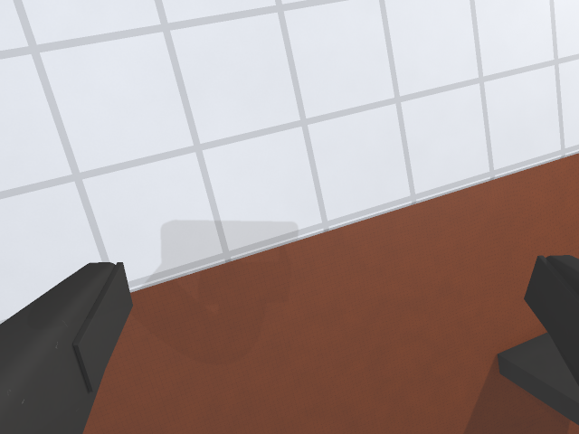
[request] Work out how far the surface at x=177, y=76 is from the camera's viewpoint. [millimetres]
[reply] ~218mm
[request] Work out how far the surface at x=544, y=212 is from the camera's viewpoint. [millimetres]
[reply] ~1339mm
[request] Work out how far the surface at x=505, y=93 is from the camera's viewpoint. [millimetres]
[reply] ~277mm
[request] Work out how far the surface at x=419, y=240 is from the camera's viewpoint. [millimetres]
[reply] ~1220mm
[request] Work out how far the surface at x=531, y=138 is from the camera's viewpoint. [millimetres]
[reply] ~289mm
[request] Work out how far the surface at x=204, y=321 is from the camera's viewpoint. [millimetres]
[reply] ~1072mm
